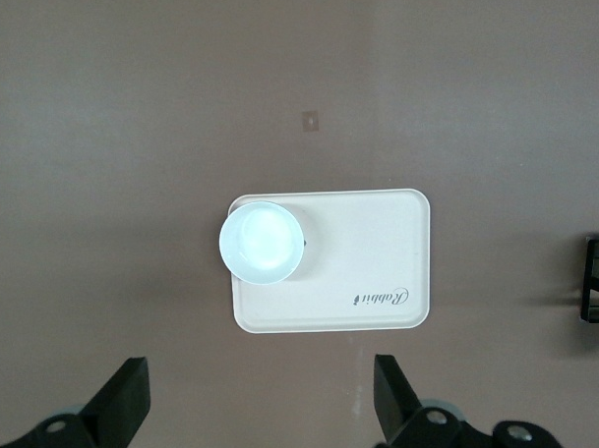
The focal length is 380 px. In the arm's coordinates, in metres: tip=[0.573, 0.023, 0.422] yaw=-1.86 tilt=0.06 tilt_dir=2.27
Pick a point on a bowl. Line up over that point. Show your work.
Bowl: at (261, 240)
Going straight down, the gripper lands at: (289, 224)
Offset right in the picture ~ -0.044 m
Offset up in the picture ~ -0.025 m
Picture right, in the arm's axes = (cos(yaw), sin(yaw)) = (cos(-1.86), sin(-1.86)) = (-0.285, -0.958)
Picture up, in the arm's axes = (-sin(yaw), cos(yaw)) = (0.958, -0.285)
Move = offset right * picture right + offset up * picture up = -0.044 * (-0.285, -0.958) + (-0.025) * (0.958, -0.285) = (-0.011, 0.049) m
Goal = tip + move = (0.573, 0.023) + (-0.011, 0.049) = (0.562, 0.072) m
Distance to move = sqrt((-0.011)**2 + 0.049**2) = 0.050 m
Lined up already (within 0.02 m)? 0.050 >= 0.02, so no
